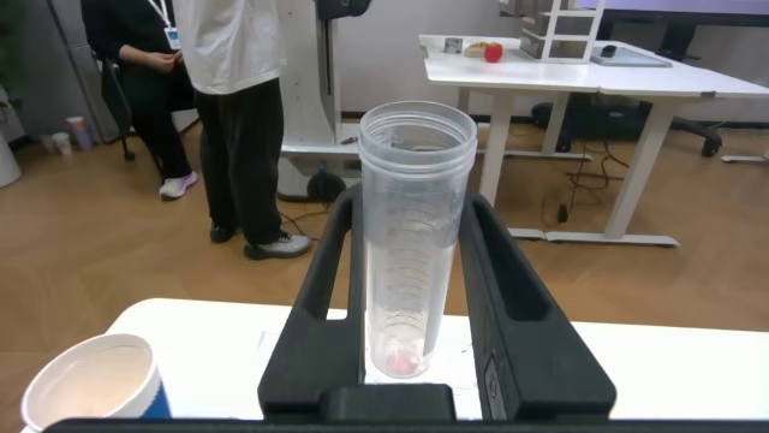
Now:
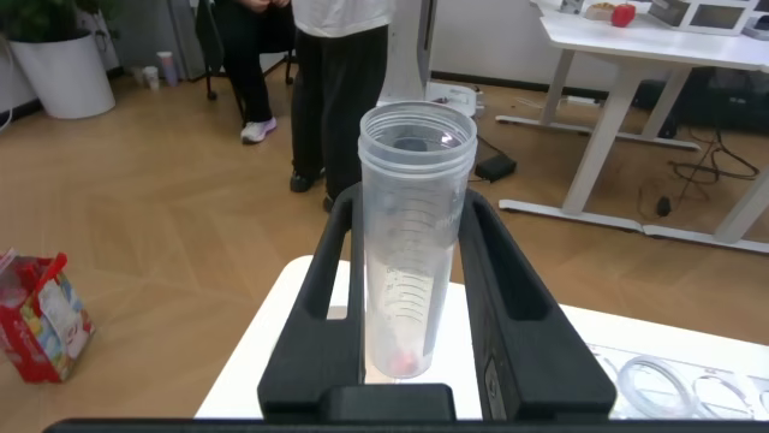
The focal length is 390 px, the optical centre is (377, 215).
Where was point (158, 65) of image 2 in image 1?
[68, 131]
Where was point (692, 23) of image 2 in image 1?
[551, 55]
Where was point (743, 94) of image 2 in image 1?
[619, 108]
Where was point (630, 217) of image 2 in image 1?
[534, 226]
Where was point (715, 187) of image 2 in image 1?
[605, 191]
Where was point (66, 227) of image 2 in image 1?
out of view
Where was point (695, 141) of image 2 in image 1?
[588, 152]
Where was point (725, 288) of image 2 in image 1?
[616, 279]
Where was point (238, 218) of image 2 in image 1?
[157, 276]
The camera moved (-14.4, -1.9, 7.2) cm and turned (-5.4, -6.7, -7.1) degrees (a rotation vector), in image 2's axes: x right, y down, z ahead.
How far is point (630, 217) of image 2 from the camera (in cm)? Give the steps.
Match in image 1: (534, 226)
Lens distortion: small
With the camera's turn undone = (534, 226) rotated by (5.4, 6.7, 7.1) degrees = (589, 212)
Parallax in x = 589 - 630 = -41 px
Pixels from centre = 589 - 377 = 212 px
Depth = (focal length * move right - pixels from centre * move ahead) / parallax = (390 * (-14.4) - 212 * 7.2) / (-41) = (-5616 - 1526.4) / (-41) = -7142.4 / (-41) = 174.2 cm
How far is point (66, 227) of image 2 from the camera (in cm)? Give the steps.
Match in image 1: out of view, so can't triangulate
Depth: about 148.6 cm
